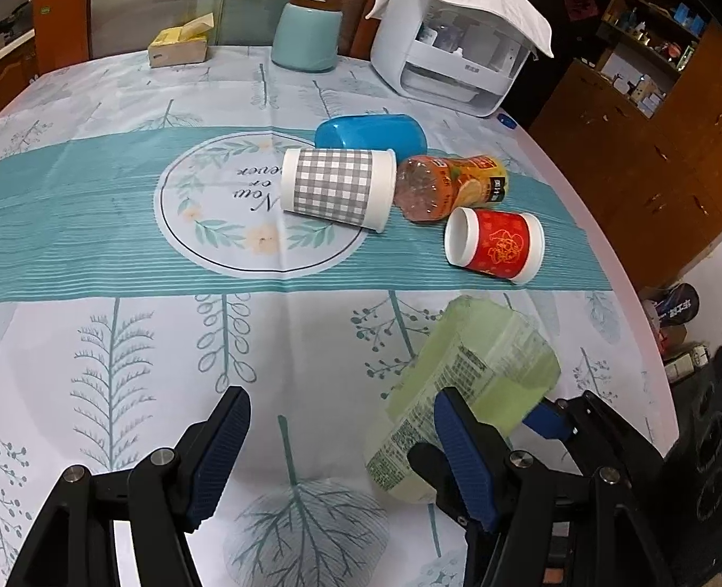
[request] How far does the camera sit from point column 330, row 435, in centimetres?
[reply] 18.7
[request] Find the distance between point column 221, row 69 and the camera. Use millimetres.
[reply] 409
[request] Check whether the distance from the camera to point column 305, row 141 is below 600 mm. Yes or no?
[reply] yes
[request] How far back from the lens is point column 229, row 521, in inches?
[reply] 5.5
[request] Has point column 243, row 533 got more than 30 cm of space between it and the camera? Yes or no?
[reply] no
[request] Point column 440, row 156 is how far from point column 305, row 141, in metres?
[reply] 0.190
